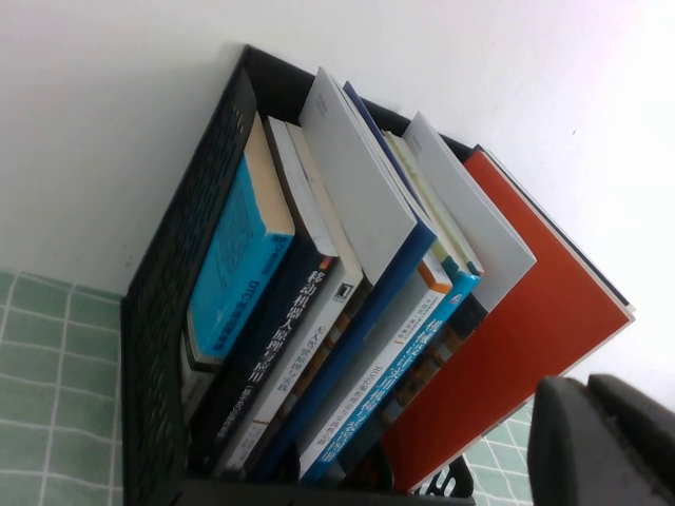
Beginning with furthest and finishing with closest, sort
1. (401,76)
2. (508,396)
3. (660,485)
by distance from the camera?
(401,76) > (508,396) > (660,485)

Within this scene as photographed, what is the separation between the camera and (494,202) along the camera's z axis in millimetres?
553

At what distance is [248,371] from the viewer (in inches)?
17.34

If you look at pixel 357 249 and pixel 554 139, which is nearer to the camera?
pixel 357 249

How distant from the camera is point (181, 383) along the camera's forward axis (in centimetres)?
46.4

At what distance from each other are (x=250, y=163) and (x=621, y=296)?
0.935 feet

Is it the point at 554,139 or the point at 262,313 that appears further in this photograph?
the point at 554,139

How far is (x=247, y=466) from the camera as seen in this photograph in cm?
46.7

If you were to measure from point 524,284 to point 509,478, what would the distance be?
339mm

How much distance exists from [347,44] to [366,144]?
0.520 ft

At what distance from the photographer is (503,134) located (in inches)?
25.76

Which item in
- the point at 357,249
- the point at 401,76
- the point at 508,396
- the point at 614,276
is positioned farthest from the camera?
the point at 614,276

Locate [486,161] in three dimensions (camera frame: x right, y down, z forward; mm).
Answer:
(137, -91, 597)

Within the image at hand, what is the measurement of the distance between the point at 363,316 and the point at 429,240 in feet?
0.22

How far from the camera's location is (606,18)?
1.960ft

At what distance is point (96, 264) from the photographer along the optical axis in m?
0.63

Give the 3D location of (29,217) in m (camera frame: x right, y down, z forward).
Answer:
(-0.278, -0.038, 0.581)

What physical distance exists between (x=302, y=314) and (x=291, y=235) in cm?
5.1

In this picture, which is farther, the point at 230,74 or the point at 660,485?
the point at 230,74

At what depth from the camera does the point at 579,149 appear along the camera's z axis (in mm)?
692

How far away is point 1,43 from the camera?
1.584 ft

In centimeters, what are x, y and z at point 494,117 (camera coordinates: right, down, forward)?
(15.4, -14.1, 63.8)

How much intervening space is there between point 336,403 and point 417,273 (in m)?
0.11
